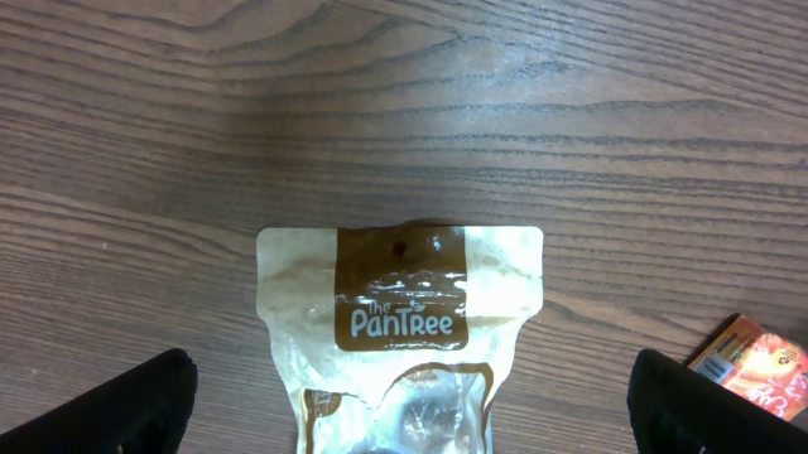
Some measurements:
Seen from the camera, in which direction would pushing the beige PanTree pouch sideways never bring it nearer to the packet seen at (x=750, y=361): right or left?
Left
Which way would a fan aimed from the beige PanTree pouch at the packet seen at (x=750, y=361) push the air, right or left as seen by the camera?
Right
